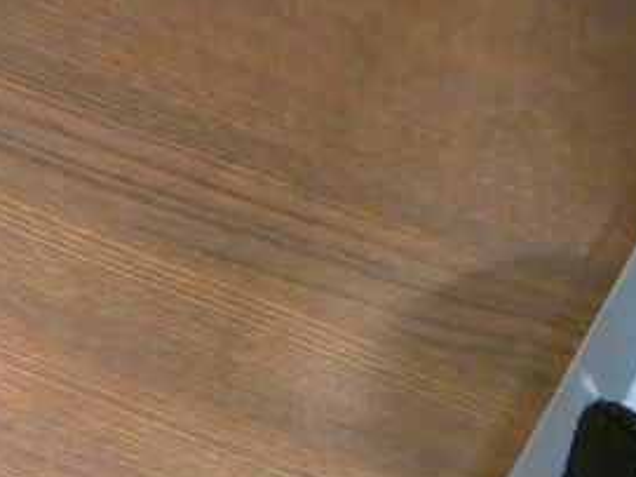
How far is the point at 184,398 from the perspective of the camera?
26.5 centimetres

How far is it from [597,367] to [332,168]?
4.63 inches

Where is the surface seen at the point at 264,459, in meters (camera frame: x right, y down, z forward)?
(-0.020, 0.077, 0.274)

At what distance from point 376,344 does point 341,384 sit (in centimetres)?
1.9

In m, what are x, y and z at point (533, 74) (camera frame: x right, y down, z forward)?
(0.069, -0.054, 0.256)

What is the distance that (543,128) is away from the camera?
260 mm

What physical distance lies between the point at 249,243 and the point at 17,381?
93 mm

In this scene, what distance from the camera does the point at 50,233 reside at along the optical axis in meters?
0.24

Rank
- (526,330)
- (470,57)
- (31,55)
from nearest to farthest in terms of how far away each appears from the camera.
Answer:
(31,55) → (470,57) → (526,330)

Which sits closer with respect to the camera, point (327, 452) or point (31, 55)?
point (31, 55)

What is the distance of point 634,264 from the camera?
27.6 centimetres

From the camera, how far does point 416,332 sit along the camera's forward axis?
27.1 cm

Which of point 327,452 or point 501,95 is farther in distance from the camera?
point 327,452

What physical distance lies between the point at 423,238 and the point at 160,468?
12.2cm

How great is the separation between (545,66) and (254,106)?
96 mm

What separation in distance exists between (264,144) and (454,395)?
111mm

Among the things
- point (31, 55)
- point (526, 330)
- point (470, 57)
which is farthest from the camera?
point (526, 330)

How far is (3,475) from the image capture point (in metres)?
0.26

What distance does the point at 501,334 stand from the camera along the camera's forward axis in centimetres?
27.5

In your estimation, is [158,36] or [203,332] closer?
[158,36]

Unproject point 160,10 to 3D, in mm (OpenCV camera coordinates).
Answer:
(-50, -72, 233)

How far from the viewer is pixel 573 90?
0.849 ft

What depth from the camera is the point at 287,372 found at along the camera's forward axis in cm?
26.8
